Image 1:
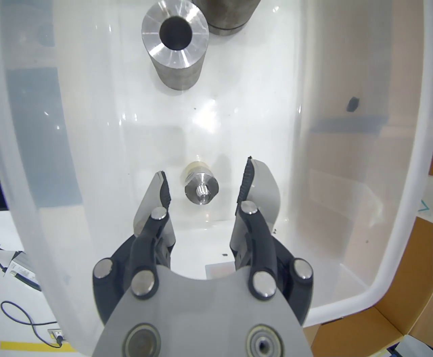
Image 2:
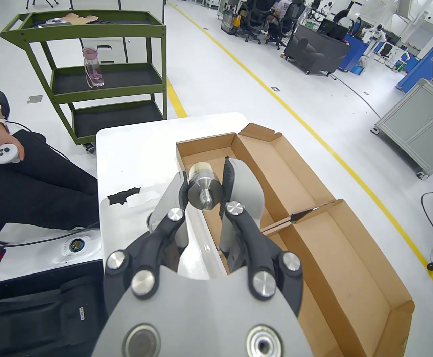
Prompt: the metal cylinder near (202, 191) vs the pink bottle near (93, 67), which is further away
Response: The pink bottle.

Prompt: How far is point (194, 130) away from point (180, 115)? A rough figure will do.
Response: 1042 mm.

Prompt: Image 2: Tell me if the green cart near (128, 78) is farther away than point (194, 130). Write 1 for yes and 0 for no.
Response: 1

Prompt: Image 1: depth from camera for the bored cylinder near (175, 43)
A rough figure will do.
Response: 93 mm.

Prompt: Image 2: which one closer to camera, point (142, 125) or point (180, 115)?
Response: Point (142, 125).

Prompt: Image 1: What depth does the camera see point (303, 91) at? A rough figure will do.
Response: 150 mm.

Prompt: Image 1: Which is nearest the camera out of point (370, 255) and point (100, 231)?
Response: Point (370, 255).

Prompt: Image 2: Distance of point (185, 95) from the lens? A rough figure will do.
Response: 1769 mm.

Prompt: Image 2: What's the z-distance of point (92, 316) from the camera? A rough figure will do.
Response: 515 mm.

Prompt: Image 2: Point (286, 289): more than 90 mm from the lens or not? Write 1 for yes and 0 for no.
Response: 0

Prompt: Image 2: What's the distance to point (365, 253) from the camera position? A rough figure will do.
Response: 425 mm.

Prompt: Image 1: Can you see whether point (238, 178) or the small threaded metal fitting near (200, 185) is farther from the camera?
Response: Point (238, 178).

